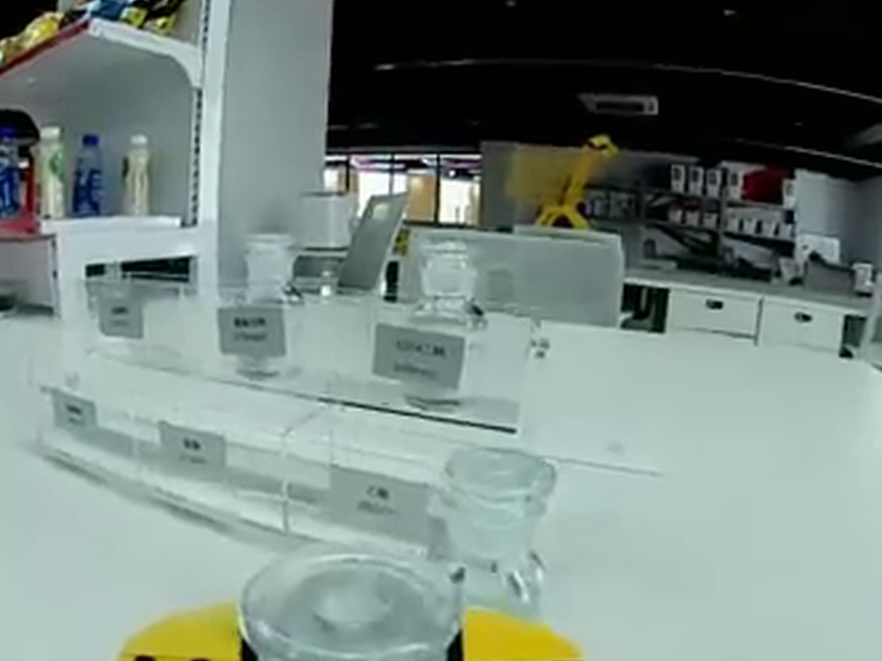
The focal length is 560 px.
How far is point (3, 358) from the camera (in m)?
0.60
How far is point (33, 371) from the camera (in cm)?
55.7
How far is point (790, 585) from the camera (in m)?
0.21
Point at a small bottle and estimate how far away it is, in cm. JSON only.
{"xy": [134, 177], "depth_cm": 107.1}
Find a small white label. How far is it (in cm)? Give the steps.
Position in the image: (411, 355)
Edges: (376, 351), (463, 364)
Apparent size = √((463 − 376)² + (364 − 351)²) = 88 px
Real size ≈ 4.8 cm
Distance from the camera = focal length × real size / apparent size = 560 × 4.8 / 88 = 30.5 cm
